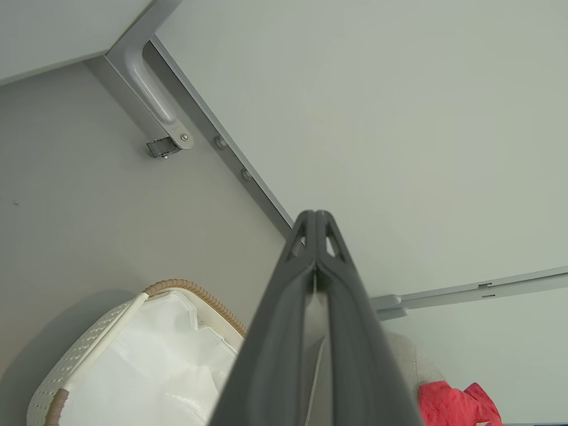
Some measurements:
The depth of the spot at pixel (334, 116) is 59 centimeters.
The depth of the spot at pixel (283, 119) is 63 centimeters.
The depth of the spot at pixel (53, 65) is 42 centimeters.
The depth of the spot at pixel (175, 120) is 58 centimeters.
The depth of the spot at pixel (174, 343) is 46 centimeters.
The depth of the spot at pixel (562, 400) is 102 centimeters.
